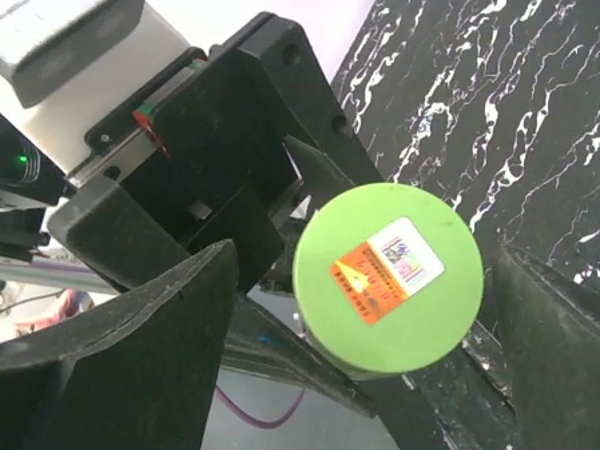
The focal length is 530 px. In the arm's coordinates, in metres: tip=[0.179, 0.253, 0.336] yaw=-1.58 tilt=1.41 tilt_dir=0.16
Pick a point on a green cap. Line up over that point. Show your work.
Green cap: pixel (386, 261)
Going straight down, the gripper lands at: (362, 255)
Gap right in the picture ≈ 0.011 m
Gap up in the picture ≈ -0.005 m
Picture right, in the arm's axes = (cos(yaw), sin(yaw)) = (cos(-1.58), sin(-1.58)) = (-0.009, -1.000)
Picture up, in the arm's axes = (-sin(yaw), cos(yaw)) = (1.000, -0.009)
Move = gap right * picture right + gap up * picture up = 0.011 * (-0.009, -1.000) + (-0.005) * (1.000, -0.009) = (-0.005, -0.011) m
Goal = tip + move = (0.179, 0.253) + (-0.005, -0.011) = (0.174, 0.242) m
Length of the move = sqrt((-0.005)^2 + (-0.011)^2) = 0.012 m
Lined up before moving (within 0.02 m)? 0.012 < 0.02, so yes
